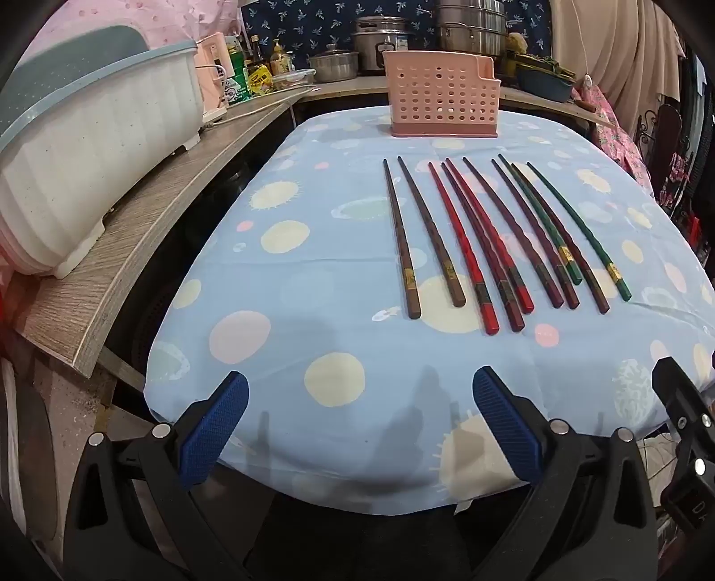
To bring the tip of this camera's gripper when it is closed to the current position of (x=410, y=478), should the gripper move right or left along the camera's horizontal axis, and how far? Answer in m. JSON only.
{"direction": "right", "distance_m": 0.027}

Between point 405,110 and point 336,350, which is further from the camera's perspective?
point 405,110

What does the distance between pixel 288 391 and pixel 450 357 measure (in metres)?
0.10

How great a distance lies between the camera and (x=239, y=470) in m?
0.13

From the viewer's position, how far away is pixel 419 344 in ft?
0.53

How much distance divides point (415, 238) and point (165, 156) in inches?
14.32

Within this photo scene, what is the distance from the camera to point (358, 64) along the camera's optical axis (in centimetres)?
77.8

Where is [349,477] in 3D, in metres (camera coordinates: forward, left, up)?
(0.122, 0.005, -0.100)

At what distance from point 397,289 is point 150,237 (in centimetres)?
20.8

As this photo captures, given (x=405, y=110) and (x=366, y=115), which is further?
(x=366, y=115)

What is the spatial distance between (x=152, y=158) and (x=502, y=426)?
43.5cm

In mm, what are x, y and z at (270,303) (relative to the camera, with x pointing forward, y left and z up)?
(198, 66, -10)

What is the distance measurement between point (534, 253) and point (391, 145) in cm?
26.5

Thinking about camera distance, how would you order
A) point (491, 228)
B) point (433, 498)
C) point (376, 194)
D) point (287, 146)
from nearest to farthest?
point (433, 498) < point (491, 228) < point (376, 194) < point (287, 146)

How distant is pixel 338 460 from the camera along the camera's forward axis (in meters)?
0.13

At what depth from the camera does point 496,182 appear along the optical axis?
0.27 metres

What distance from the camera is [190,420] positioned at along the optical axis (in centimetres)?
7.1

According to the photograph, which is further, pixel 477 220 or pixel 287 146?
pixel 287 146

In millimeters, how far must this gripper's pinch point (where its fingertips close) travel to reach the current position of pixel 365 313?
56

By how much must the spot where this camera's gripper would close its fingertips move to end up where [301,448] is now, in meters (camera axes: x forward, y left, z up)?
(0.000, 0.031, -0.052)

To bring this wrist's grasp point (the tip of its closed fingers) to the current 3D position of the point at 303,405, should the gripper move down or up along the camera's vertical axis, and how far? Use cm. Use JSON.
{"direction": "down", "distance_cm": 3.1}

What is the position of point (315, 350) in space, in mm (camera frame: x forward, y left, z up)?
(169, 27, -38)

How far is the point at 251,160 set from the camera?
22.98 inches

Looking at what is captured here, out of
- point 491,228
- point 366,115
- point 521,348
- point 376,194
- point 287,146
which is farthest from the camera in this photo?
point 366,115

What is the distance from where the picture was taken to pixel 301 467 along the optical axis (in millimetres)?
127

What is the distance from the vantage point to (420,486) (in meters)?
0.11

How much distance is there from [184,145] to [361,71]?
32.01 inches
